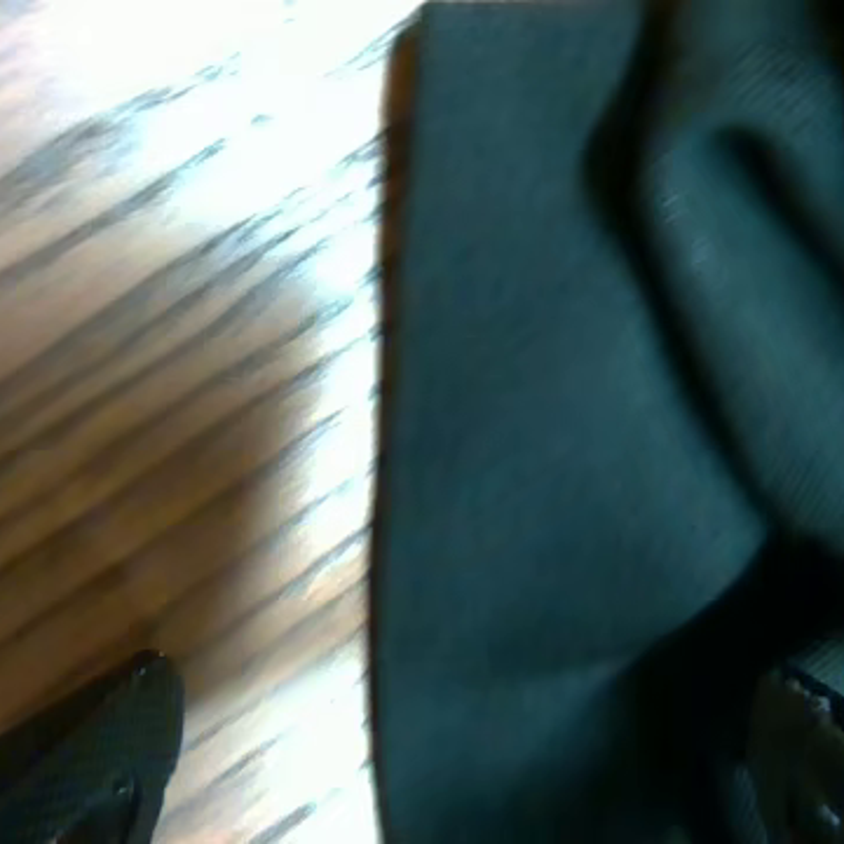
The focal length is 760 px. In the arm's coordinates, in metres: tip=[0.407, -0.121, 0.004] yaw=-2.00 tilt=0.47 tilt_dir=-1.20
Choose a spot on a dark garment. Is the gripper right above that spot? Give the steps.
Dark garment: at (802, 338)
Where the gripper would land: (435, 656)
Offset right in the image ~ 0.048 m
Offset up in the image ~ 0.045 m
Image right, in the arm's axes = (cos(yaw), sin(yaw)) = (cos(-2.00), sin(-2.00)) = (-0.416, -0.909)
Image up, in the arm's axes = (-sin(yaw), cos(yaw)) = (0.909, -0.416)
Move = offset right * image right + offset up * image up = 0.048 * (-0.416, -0.909) + 0.045 * (0.909, -0.416) = (0.021, -0.062) m
New position = tip + move = (0.407, -0.121) + (0.021, -0.062) = (0.428, -0.183) m
Distance to move = sqrt(0.021**2 + (-0.062)**2) = 0.065 m
Lined up (within 0.02 m)? 0.065 >= 0.02, so no
